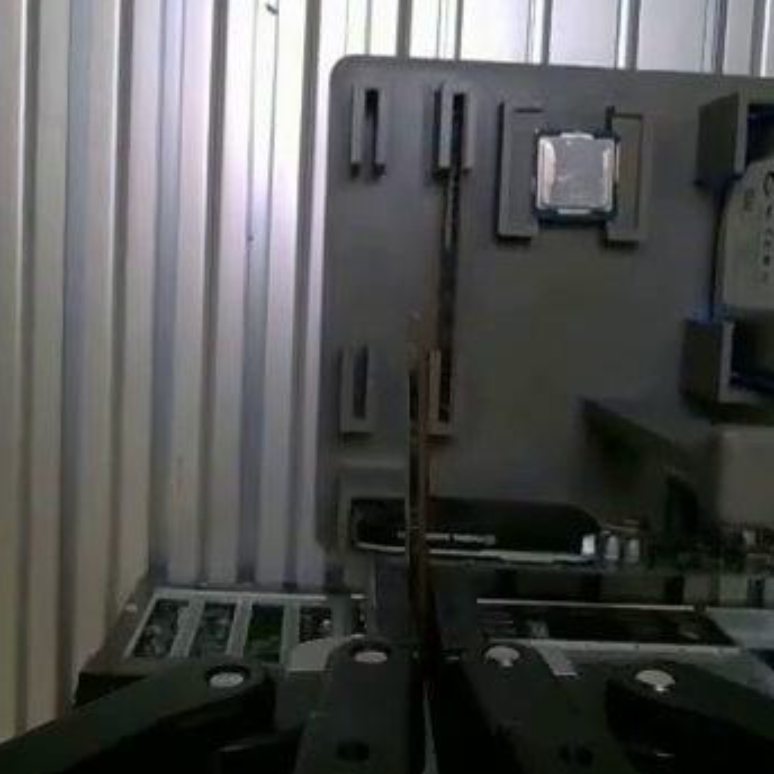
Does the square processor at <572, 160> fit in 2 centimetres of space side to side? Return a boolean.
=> false
